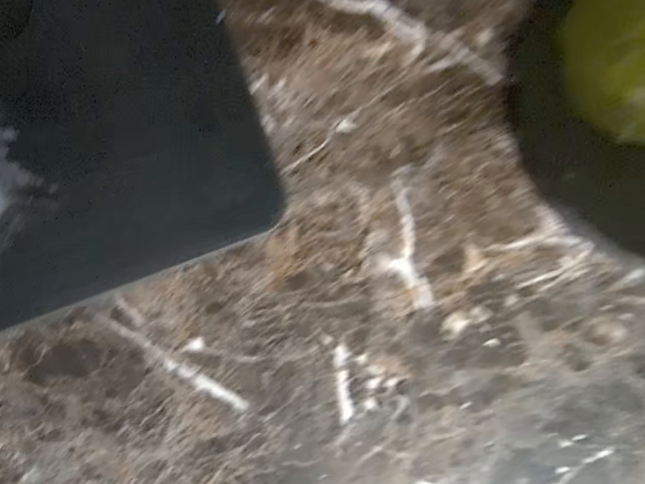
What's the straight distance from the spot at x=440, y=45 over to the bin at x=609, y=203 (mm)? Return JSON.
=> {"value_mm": 128}
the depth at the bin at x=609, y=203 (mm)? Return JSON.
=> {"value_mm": 334}
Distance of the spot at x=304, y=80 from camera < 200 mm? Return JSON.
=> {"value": false}
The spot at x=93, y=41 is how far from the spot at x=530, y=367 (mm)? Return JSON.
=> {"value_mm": 294}
